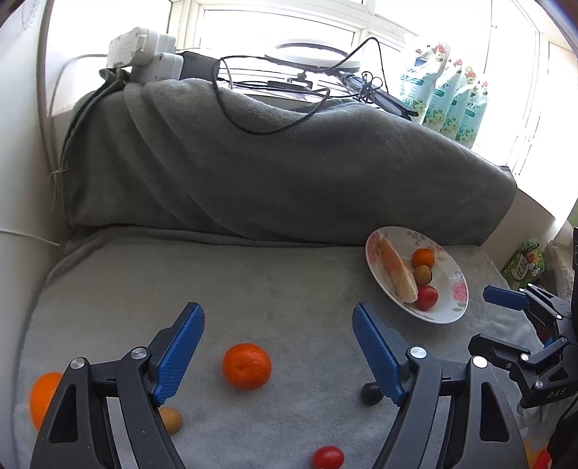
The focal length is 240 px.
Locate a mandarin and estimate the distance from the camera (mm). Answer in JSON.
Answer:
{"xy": [247, 366], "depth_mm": 158}

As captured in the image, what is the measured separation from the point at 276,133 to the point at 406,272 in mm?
214

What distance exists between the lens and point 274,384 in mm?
175

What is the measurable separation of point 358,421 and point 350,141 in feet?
0.90

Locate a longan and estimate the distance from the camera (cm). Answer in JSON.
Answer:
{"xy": [171, 419], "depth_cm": 11.8}

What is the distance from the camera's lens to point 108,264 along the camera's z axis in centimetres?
22.6

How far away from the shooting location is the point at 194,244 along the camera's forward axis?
0.941 feet

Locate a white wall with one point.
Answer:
(12, 180)

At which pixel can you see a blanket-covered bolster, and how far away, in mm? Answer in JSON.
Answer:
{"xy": [283, 173], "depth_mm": 236}

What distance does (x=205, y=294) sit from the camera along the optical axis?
234 millimetres

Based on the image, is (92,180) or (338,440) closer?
(338,440)

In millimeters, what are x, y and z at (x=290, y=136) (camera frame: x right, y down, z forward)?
(2, -89, 202)

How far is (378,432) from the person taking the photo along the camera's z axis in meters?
0.14

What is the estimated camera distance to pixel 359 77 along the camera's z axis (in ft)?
1.09

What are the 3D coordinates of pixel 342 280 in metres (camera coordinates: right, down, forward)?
(0.067, 0.058, 0.285)

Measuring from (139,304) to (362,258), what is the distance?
29.3 cm

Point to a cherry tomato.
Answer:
(328, 458)

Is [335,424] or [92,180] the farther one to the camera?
[92,180]

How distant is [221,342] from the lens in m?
0.20

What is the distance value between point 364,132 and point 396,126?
0.166ft

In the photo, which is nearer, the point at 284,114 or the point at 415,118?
the point at 284,114

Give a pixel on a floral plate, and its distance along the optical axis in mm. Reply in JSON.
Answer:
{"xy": [455, 310], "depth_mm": 242}

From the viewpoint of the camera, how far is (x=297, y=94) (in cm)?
24.0
